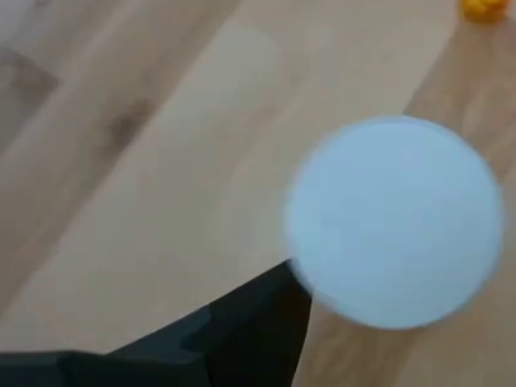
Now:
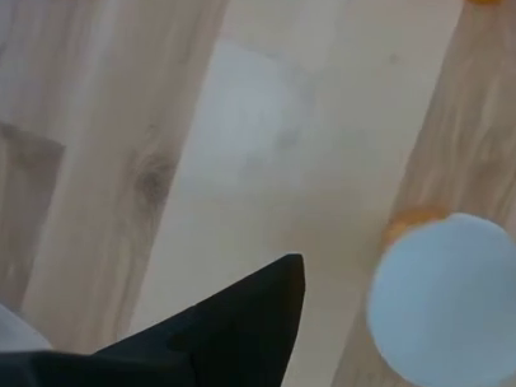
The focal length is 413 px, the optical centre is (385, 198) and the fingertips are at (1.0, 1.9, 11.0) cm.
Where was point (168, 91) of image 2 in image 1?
[172, 50]
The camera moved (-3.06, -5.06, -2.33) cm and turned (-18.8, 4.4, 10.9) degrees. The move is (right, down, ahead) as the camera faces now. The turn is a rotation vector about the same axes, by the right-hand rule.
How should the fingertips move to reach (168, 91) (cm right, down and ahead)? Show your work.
Match in image 1: (172, 50)
Lens distortion: small
Without the rotation = (172, 50) rotated by (18.8, -4.4, -10.9) degrees = (39, -81)
Disparity in y = -81 - 91 = -172 px
Pixels from centre = -81 - 198 = -279 px
Depth = (focal length * move down - pixels from centre * move ahead) / disparity = (413 * (-5.06) - (-279) * (-2.33)) / (-172) = (-2089.78 - 650.07) / (-172) = -2739.85 / (-172) = 15.9 cm
Right of the camera = (x - centre x) * depth / focal length = (168 - 385) * 15.9 / 413 = -8.4 cm
Down from the camera = (y - centre y) * depth / focal length = (91 - 198) * 15.9 / 413 = -4.1 cm
Offset = (right, down, depth) - fingertips = (-8.4, -4.1, 15.9) - (1.0, 1.9, 11.0) = (-9.4, -6.0, 4.9) cm
Between the fingers? no
